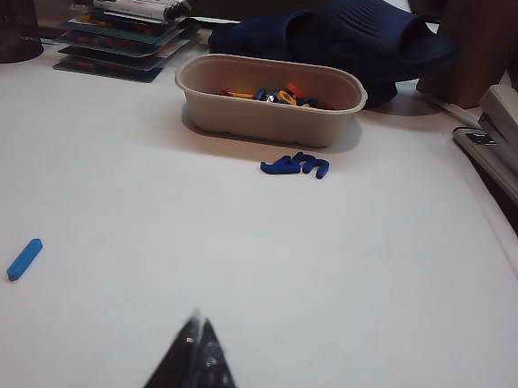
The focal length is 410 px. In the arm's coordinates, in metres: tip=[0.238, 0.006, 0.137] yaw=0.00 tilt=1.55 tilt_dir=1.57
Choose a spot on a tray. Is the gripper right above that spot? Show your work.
Tray: at (271, 106)
Spot straight below the gripper: below the image
Offset right in the image ≈ 0.038 m
Offset up in the image ≈ 0.286 m
Image right, in the arm's axes = (cos(yaw), sin(yaw)) = (cos(0.00), sin(0.00)) = (1.000, 0.000)
Image up, in the arm's axes = (-sin(yaw), cos(yaw)) = (0.000, 1.000)
Move = offset right · image right + offset up · image up = 0.038 · (1.000, 0.000) + 0.286 · (0.000, 1.000) = (0.038, 0.286) m
New position = tip + move = (0.238, 0.006) + (0.038, 0.286) = (0.276, 0.292) m
Length of the move = √(0.038² + 0.286²) = 0.289 m
Lined up (within 0.02 m)? 0.289 ≥ 0.02, so no
